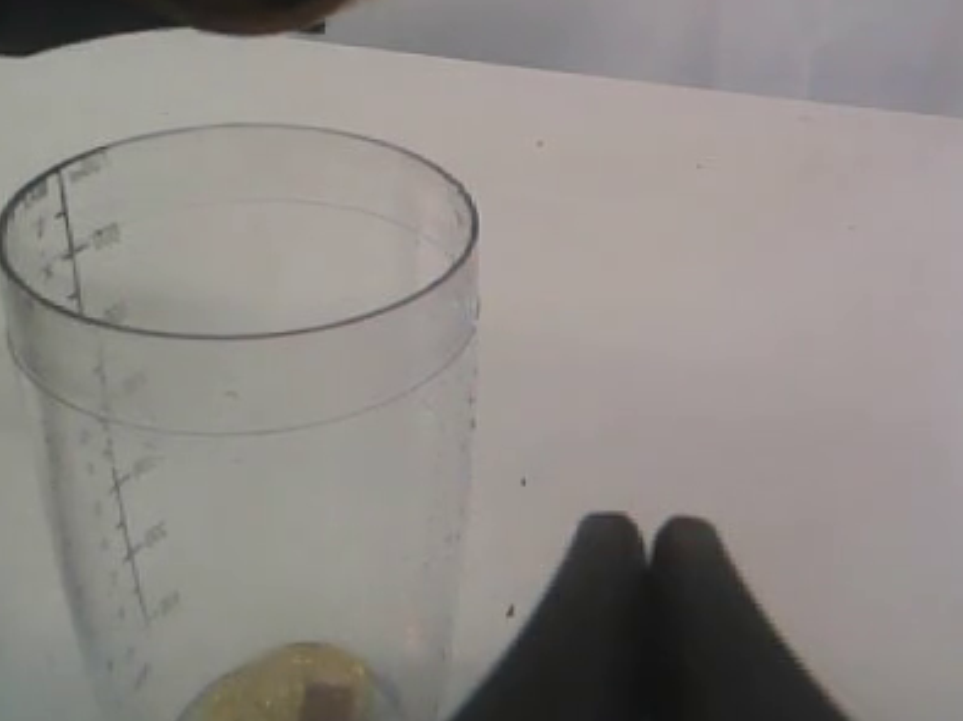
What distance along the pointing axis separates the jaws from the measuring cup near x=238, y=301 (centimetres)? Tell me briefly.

Around 15.0 centimeters to go.

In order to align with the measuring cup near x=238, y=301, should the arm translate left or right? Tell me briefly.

Easy: left.

